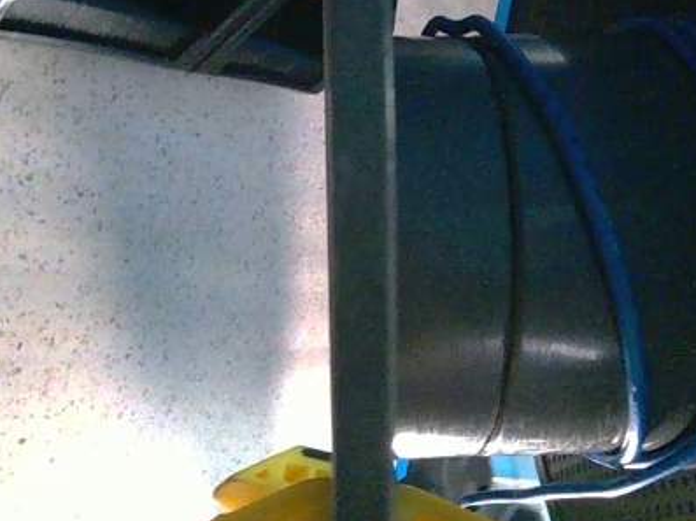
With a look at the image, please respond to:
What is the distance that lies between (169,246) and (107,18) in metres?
0.148

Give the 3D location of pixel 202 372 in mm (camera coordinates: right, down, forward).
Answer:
(-94, 72, 439)

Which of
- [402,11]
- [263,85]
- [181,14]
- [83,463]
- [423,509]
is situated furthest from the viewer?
[402,11]

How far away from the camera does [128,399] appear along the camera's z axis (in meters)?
0.384

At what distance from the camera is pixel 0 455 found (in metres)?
0.314

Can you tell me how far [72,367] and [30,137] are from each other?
11.7 centimetres

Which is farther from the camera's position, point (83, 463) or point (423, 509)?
point (83, 463)

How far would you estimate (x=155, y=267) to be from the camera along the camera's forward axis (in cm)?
38.2

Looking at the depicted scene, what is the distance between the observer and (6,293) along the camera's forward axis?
0.300m

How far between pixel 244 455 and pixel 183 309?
0.493 feet

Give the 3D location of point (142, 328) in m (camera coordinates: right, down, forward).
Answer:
(-0.115, 0.038, 0.383)

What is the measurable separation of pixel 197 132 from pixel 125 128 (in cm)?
5.5

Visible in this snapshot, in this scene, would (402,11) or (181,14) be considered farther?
(402,11)

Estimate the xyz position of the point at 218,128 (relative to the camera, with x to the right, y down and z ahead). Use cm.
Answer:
(-7.7, -7.8, 40.6)

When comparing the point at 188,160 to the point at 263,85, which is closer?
the point at 188,160

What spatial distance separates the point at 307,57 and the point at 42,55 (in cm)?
15.0

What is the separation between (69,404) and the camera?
1.133 ft

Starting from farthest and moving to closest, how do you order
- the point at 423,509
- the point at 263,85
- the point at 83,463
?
the point at 263,85 → the point at 83,463 → the point at 423,509

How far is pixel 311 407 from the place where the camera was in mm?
585

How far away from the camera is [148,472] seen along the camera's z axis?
41.1 cm

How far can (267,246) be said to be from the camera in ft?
1.571

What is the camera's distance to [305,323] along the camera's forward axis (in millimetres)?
550

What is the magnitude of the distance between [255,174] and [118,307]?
0.132 meters
